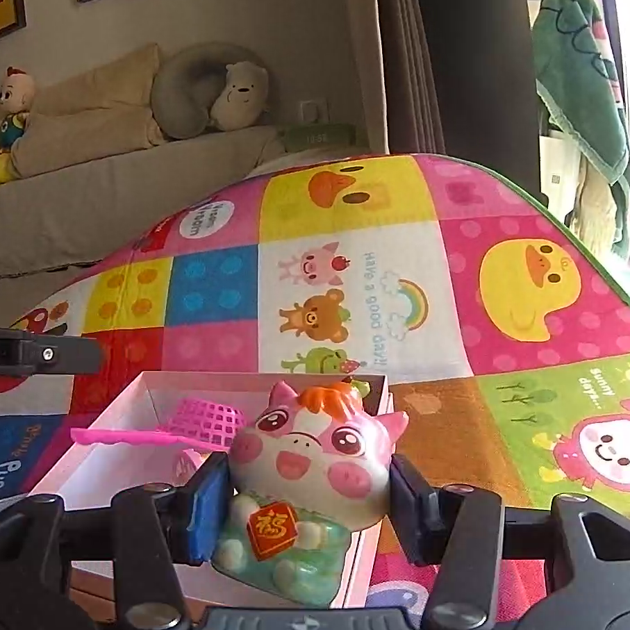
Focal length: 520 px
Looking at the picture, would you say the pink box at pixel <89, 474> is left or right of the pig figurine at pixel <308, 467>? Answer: left
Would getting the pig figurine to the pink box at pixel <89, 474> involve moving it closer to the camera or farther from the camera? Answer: farther
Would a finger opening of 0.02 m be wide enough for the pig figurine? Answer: No
